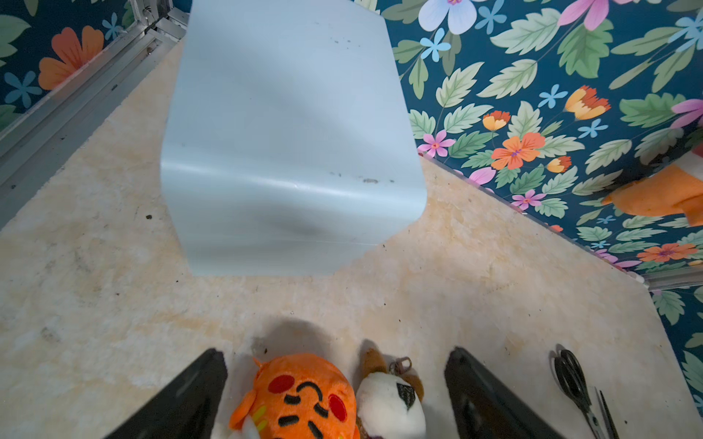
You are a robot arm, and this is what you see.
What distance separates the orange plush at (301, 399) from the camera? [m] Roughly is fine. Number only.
0.18
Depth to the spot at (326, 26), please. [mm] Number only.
164
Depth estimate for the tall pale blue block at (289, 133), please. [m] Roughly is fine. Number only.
0.12
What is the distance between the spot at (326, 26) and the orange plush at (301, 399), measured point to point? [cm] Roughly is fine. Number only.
24
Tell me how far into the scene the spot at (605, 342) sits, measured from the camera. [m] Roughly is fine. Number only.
0.46
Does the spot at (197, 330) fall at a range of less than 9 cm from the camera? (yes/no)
No
